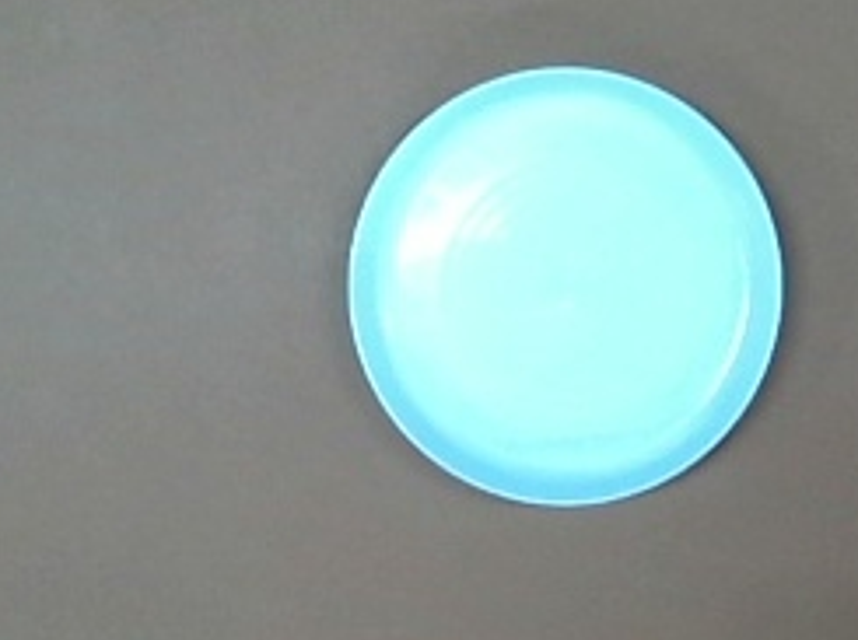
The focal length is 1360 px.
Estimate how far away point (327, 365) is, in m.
0.606
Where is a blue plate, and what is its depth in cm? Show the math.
Pixel: (562, 257)
Opposite edges: (565, 68), (565, 505)
Apparent span = 505 − 68 = 437 px
Actual span ≈ 18.6 cm
Depth = focal length × actual span / apparent span = 1360 × 18.6 / 437 = 57.9 cm
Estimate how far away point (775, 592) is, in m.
0.611
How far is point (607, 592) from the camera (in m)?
0.614
